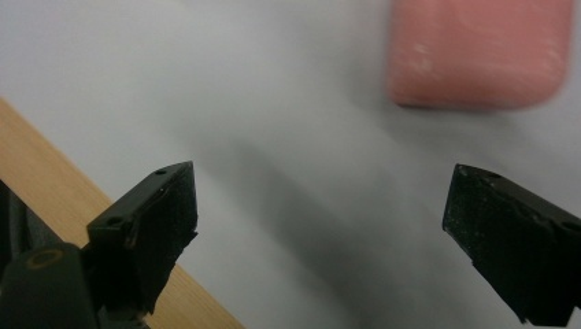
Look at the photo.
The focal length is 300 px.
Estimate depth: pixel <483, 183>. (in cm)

Approx. 7.6cm.

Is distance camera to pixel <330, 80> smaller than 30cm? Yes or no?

Yes.

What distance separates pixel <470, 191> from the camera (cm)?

Approx. 8.0cm.

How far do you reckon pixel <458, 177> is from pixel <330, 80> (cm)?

Approx. 6.7cm.

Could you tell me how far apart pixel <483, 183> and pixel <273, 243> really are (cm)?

Approx. 8.6cm.

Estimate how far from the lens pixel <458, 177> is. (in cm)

Approx. 8.4cm.

